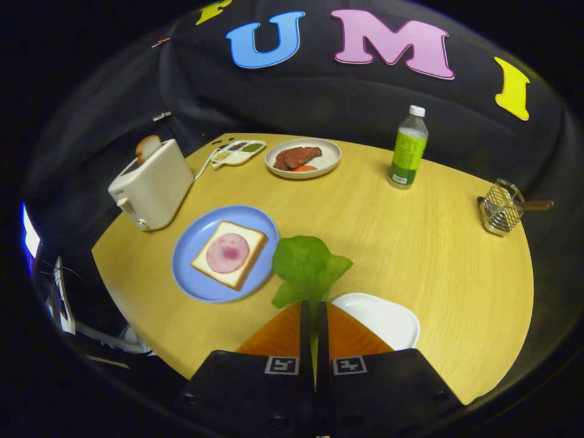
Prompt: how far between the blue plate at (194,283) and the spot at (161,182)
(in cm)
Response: Around 27.1 cm.

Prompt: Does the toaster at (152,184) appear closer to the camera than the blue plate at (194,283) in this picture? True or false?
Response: False

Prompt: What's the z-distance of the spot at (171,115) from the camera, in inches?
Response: The camera is 31.3 in from the spot at (171,115).

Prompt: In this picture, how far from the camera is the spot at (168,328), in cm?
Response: Its depth is about 24.8 cm.

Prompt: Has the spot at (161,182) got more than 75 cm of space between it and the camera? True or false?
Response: False

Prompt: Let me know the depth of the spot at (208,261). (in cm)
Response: Roughly 29.0 cm.

